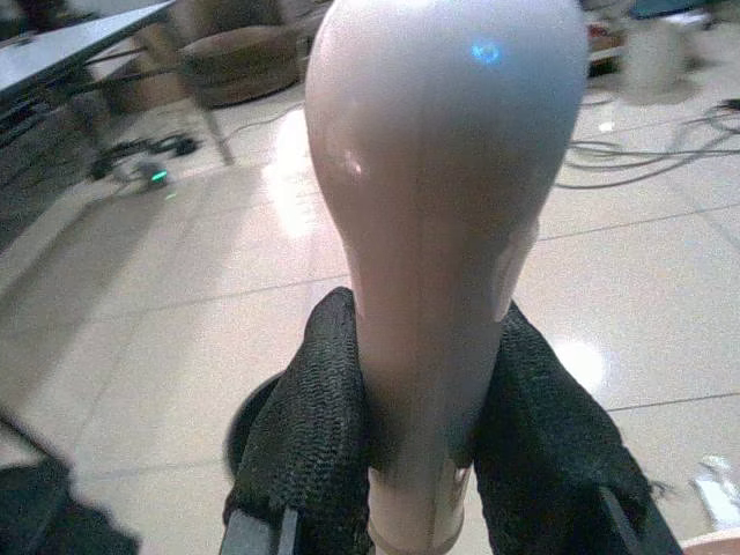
The surface at (x=450, y=483) and the surface at (x=708, y=211) sit about 1.333 metres from each other.
In terms of distance to the camera, between the surface at (x=708, y=211) and the surface at (x=715, y=393) the larger belongs to the surface at (x=708, y=211).
The surface at (x=485, y=452) lies at roughly 0.074 metres from the camera.
